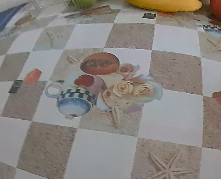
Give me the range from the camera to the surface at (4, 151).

0.187m

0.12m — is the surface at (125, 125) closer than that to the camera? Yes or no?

no

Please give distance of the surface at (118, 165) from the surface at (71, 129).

0.066m

